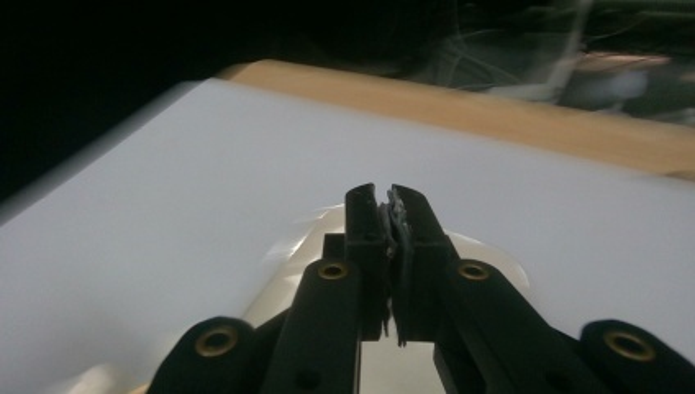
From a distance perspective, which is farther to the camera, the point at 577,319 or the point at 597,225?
the point at 597,225

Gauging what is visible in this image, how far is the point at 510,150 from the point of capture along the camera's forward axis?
1.107 feet

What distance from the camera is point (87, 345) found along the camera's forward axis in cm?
23.9

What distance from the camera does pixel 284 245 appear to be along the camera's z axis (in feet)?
0.892

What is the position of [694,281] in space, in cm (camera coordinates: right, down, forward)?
(22.1, 5.4, 22.6)

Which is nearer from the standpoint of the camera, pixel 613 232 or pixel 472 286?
pixel 472 286

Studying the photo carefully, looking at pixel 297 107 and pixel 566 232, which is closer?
pixel 566 232

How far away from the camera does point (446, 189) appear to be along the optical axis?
0.303m

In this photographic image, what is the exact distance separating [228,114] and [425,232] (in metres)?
0.386

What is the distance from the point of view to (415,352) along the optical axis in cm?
21.3

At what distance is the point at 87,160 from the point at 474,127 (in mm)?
424

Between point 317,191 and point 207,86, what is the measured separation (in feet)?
0.960

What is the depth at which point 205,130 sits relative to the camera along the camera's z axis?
0.402 metres

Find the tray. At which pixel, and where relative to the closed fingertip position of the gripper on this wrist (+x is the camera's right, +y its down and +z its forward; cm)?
(494, 250), offset (9.8, 3.2, 14.5)

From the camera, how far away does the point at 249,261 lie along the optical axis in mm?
272

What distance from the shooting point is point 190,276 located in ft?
0.881

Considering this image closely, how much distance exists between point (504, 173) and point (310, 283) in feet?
0.919

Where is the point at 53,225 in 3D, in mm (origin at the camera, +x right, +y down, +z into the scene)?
(-267, 26, 321)
